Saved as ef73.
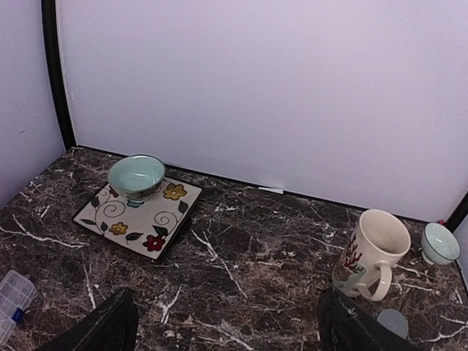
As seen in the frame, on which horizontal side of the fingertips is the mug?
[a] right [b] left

[a] right

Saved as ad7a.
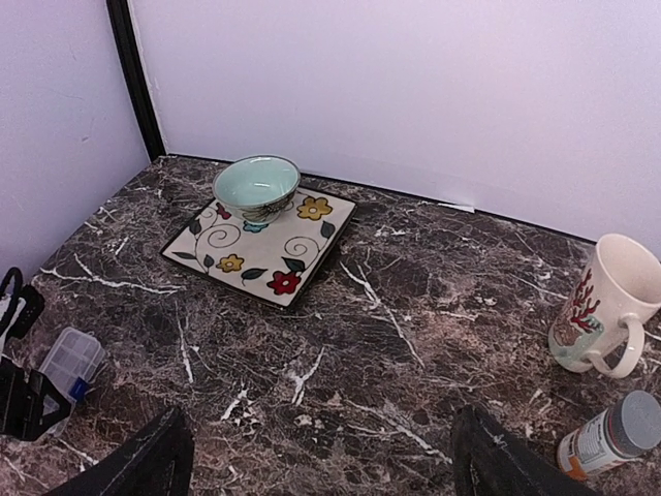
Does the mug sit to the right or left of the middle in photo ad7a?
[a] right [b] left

[a] right

